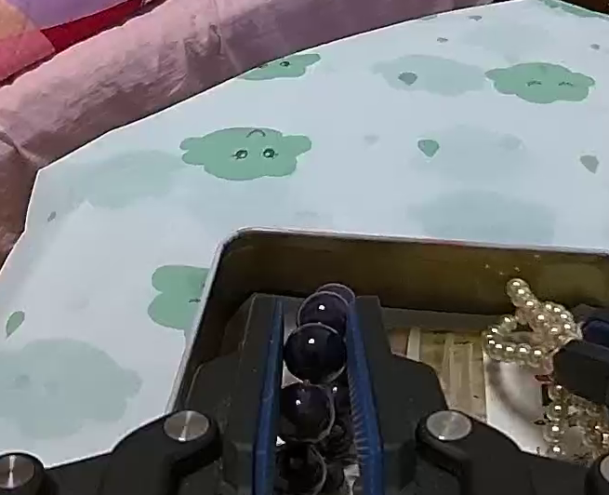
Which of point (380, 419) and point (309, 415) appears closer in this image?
point (380, 419)

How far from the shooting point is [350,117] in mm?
312

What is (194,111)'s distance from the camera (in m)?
0.320

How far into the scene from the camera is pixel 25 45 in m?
0.654

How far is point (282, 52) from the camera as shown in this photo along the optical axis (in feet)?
2.926

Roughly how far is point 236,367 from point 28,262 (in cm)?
20.1

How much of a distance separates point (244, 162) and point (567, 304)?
0.559ft

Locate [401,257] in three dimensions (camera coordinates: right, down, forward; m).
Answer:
(0.034, 0.004, 0.200)

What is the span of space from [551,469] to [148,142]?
272 mm

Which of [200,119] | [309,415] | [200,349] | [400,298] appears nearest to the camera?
[309,415]

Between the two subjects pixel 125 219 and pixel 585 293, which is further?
pixel 125 219

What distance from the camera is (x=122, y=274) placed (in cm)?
24.1

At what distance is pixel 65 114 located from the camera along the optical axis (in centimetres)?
67.7

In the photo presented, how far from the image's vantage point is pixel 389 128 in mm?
304

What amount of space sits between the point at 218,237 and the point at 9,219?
54.0 cm

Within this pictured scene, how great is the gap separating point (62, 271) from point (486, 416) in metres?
0.187

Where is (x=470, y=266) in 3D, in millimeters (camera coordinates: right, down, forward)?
(59, 8, 198)

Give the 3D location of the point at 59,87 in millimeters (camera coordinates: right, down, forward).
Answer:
(-319, -198, 670)

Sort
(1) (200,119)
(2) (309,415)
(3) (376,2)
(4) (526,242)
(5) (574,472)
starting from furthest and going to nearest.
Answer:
(3) (376,2)
(1) (200,119)
(4) (526,242)
(2) (309,415)
(5) (574,472)

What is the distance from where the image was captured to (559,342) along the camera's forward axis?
0.527 ft

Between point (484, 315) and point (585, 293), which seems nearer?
point (585, 293)

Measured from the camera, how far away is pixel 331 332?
12.2cm

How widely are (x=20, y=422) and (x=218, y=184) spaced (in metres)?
0.147
